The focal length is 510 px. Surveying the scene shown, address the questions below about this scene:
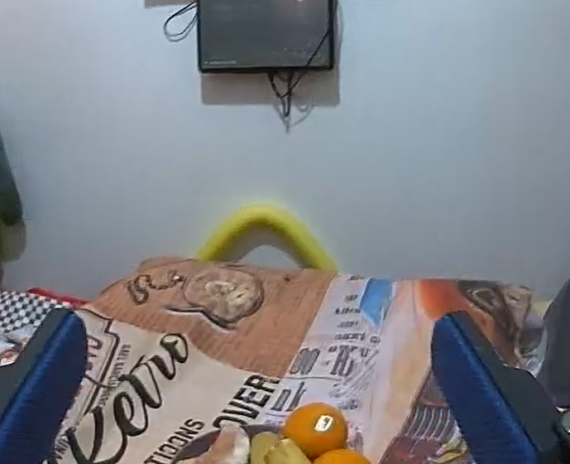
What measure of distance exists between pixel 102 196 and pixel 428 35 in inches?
45.94

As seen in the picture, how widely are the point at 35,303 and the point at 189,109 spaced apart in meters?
0.78

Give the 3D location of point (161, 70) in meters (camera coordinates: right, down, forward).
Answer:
(-0.383, -0.499, 1.509)

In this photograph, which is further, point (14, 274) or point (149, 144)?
point (14, 274)

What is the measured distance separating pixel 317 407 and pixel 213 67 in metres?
1.14

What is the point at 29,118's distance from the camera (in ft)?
5.27

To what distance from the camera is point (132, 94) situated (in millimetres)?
1542

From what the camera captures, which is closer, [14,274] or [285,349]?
[285,349]

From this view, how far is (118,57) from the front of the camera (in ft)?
4.96

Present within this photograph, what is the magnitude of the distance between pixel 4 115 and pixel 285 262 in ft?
3.70

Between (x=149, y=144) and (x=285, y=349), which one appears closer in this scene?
(x=285, y=349)

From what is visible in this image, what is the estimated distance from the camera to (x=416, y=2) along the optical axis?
1.35 m

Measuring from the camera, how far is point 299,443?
1.592 ft

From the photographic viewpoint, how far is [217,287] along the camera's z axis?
2.711ft

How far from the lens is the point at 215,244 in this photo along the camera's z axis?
5.296ft

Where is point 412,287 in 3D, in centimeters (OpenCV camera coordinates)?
(20.5, 9.1, 80.4)

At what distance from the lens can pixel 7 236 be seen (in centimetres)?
175.6

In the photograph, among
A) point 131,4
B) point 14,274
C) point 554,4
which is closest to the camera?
point 554,4

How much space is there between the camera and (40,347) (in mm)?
102

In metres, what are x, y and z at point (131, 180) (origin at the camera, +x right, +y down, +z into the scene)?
(-0.502, -0.166, 1.625)

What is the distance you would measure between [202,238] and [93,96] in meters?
0.59

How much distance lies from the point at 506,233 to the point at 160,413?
1.28m

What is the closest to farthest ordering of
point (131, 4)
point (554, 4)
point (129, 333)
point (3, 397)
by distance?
point (3, 397), point (129, 333), point (554, 4), point (131, 4)
